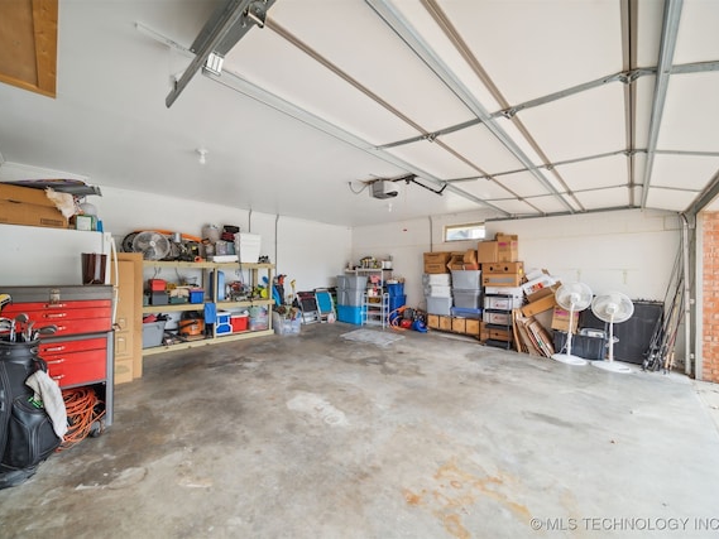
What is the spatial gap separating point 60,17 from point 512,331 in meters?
6.49

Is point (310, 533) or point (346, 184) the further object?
point (346, 184)

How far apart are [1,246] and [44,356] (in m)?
1.04

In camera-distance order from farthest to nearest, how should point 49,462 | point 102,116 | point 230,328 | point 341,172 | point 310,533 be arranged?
1. point 230,328
2. point 341,172
3. point 102,116
4. point 49,462
5. point 310,533

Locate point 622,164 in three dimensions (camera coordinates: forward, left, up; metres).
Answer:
(2.94, -2.61, 1.04)

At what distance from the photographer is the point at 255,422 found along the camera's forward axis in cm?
267

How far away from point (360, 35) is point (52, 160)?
466 centimetres

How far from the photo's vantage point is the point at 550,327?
5.52 meters

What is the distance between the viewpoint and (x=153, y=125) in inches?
105

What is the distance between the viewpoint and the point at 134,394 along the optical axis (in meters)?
3.21

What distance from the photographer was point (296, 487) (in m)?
1.89

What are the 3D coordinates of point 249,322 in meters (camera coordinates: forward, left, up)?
(6.12, 2.31, -1.11)

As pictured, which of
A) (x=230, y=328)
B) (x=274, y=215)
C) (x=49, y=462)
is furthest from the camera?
(x=274, y=215)

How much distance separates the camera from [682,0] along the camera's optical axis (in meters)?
1.10

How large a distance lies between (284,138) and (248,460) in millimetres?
2767

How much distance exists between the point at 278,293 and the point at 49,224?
15.1ft

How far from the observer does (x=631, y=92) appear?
5.76 ft

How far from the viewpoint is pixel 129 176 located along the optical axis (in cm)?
430

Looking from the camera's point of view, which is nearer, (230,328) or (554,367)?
(554,367)

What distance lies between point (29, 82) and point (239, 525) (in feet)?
8.32

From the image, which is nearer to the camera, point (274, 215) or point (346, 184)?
point (346, 184)

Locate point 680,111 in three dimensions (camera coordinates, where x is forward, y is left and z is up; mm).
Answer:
(1872, -2024, 997)

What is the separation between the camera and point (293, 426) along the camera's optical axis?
8.59 feet
